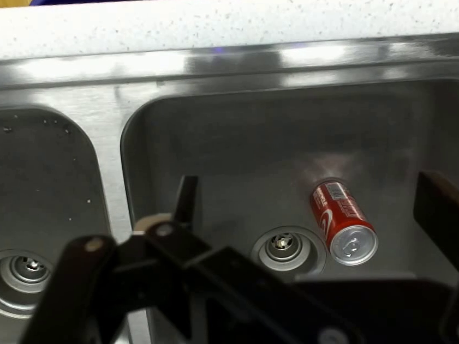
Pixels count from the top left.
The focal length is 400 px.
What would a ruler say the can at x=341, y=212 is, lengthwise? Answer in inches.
approx. 4 in

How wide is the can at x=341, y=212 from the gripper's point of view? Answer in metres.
approx. 0.05 m

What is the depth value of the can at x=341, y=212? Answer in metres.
approx. 0.47 m

